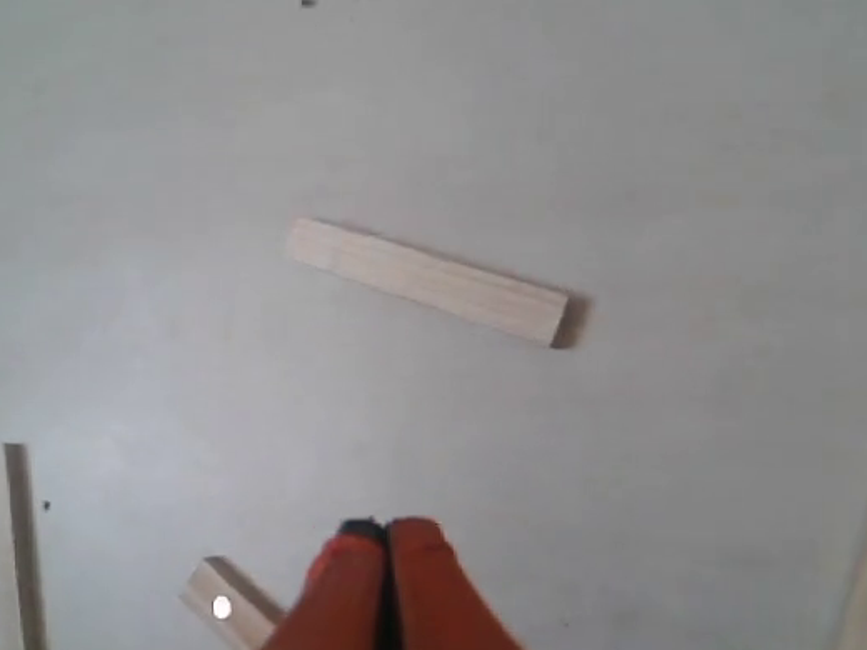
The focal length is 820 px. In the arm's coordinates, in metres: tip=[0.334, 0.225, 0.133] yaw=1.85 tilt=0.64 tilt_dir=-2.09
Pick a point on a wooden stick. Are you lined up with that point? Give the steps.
Wooden stick: pixel (12, 487)
Going straight down, the gripper lands at: (607, 502)
Gap right in the picture ≈ -0.258 m
Gap up in the picture ≈ -0.007 m
Picture right, in the arm's axes = (cos(yaw), sin(yaw)) = (cos(1.85), sin(1.85)) = (-0.276, 0.961)
Picture up, in the arm's axes = (-sin(yaw), cos(yaw)) = (-0.961, -0.276)
Move = gap right × picture right + gap up × picture up = -0.258 × (-0.276, 0.961) + (-0.007) × (-0.961, -0.276) = (0.078, -0.246) m
Goal = tip + move = (0.334, 0.225) + (0.078, -0.246) = (0.412, -0.021) m
Distance to move = √(0.078² + (-0.246)²) = 0.258 m
Lined up (within 0.02 m)? 0.258 ≥ 0.02, so no
